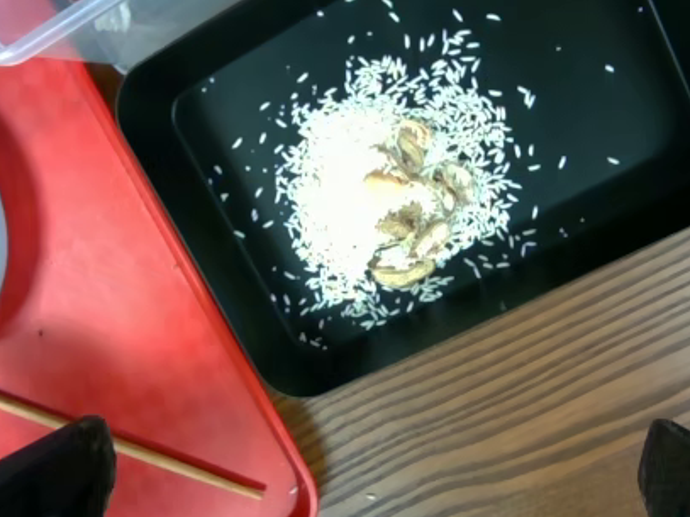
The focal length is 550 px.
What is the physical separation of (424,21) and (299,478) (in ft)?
0.890

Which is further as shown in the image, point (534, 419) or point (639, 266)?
point (534, 419)

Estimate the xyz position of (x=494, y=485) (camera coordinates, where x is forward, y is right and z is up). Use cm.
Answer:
(32.5, 8.9, -13.5)

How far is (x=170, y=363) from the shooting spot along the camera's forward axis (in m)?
0.338

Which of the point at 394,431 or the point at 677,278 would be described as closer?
the point at 677,278

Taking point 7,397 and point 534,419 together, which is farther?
point 7,397

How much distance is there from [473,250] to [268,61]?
148mm

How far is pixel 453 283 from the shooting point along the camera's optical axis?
0.985 feet

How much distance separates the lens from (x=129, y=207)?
320 mm

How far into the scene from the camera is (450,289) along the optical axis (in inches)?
11.86

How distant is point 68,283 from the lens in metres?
0.337

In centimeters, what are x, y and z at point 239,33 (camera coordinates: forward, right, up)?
(27.3, -5.2, 11.2)

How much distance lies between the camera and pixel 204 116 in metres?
0.301

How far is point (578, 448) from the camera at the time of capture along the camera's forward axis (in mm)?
312

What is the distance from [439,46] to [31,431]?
34.1 centimetres

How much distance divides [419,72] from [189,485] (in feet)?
0.936

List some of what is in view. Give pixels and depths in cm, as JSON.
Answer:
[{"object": "rice-like crumbs", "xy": [382, 194], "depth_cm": 29.0}, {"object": "black tray", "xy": [653, 92], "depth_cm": 26.4}, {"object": "bench", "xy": [604, 382], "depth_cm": 30.2}]

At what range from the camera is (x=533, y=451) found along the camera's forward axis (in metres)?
0.317
